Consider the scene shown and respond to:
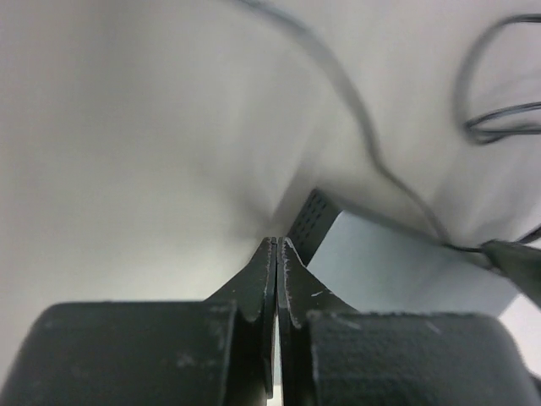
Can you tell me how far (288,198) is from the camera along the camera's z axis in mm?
153

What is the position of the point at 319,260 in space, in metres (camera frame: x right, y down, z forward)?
(0.019, 0.025, 0.143)

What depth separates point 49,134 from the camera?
0.367ft

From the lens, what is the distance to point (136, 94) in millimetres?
115

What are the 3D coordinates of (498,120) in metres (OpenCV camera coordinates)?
(0.118, -0.044, 0.173)

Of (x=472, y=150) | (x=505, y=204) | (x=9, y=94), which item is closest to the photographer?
(x=9, y=94)

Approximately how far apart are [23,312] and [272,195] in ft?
0.38

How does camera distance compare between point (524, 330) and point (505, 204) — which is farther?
point (524, 330)

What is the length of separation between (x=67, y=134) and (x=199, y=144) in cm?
4.6

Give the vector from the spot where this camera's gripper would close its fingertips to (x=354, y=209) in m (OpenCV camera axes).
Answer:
(0.037, -0.016, 0.007)

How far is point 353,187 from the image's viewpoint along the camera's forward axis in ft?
0.53

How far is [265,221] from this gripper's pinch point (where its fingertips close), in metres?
0.01

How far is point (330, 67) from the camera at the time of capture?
13.2 centimetres

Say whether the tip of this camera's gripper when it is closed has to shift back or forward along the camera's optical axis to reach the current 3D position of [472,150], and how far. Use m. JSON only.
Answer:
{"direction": "forward", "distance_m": 0.027}

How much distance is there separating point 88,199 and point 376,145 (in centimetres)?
12.6

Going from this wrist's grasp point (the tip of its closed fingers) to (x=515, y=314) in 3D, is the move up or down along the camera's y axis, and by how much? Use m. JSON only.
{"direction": "down", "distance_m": 0.073}

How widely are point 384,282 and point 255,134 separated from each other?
0.314 feet

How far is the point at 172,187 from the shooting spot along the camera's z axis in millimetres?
134

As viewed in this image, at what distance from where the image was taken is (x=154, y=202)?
0.440ft

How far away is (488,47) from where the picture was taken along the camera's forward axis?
0.15 meters

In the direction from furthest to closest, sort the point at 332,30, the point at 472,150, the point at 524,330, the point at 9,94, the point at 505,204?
the point at 524,330 > the point at 505,204 > the point at 472,150 > the point at 332,30 > the point at 9,94

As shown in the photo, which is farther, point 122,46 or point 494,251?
point 494,251

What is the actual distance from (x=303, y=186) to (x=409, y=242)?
0.06 m

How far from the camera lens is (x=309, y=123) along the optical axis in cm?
14.0

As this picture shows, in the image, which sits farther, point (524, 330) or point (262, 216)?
point (524, 330)

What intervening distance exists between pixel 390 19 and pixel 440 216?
0.11 m

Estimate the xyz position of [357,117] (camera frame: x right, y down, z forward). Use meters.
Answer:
(0.037, -0.038, 0.146)
